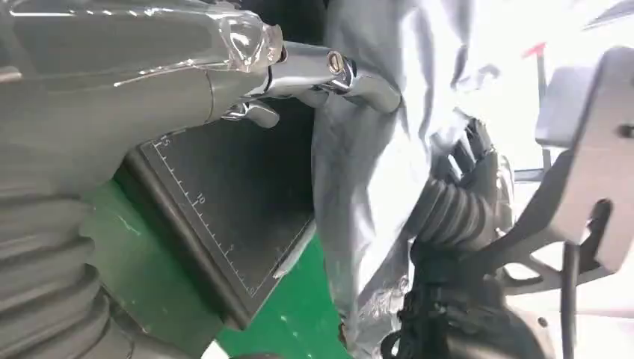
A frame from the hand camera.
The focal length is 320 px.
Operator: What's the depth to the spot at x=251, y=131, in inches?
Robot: 11.3 inches.
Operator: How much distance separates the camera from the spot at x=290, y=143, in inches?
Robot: 13.2 inches.
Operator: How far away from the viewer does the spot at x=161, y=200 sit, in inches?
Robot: 8.3 inches.
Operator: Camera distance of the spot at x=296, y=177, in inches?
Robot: 13.2 inches.
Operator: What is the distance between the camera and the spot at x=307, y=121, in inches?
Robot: 14.4 inches.
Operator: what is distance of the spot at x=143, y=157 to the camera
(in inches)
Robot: 7.9 inches.
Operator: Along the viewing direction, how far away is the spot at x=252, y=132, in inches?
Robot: 11.4 inches.
